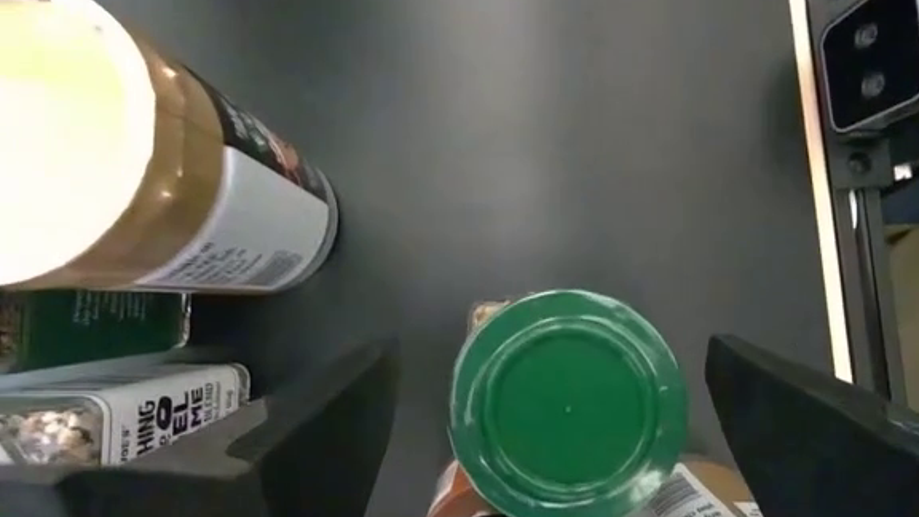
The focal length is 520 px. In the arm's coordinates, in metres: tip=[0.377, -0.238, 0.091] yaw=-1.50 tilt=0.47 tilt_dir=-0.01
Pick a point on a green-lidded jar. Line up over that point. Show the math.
Green-lidded jar: pixel (568, 407)
Spot straight below the gripper: (556, 355)
Gap right in the image: about -0.001 m
Gap up in the image: about -0.008 m
Image right, in the arm's axes = (cos(yaw), sin(yaw)) = (cos(-1.50), sin(-1.50)) = (0.071, -0.997)
Image up, in the arm's axes = (-sin(yaw), cos(yaw)) = (0.997, 0.071)
Move = gap right * image right + gap up * image up = -0.001 * (0.071, -0.997) + (-0.008) * (0.997, 0.071) = (-0.008, 0.000) m
Goal = tip + move = (0.377, -0.238) + (-0.008, 0.000) = (0.369, -0.238) m
Length of the move = sqrt((-0.008)^2 + 0.000^2) = 0.008 m
Lined up already (within 0.02 m)? 0.008 < 0.02, so yes
